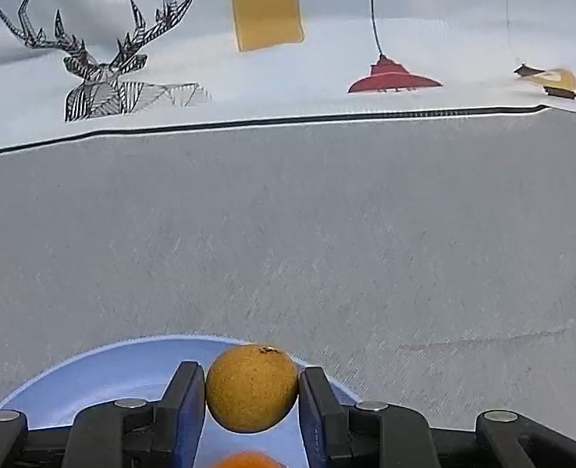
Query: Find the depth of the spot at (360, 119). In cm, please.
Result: Depth: 44.0 centimetres.
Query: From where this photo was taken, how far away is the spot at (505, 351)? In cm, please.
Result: It's 28.4 centimetres away.
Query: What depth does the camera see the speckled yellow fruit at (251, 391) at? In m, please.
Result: That's 0.138 metres.
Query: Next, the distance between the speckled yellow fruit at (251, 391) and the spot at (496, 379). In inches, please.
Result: Estimated: 7.0 inches.
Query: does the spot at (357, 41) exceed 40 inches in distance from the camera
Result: No.
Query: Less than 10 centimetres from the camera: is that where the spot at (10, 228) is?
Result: No.
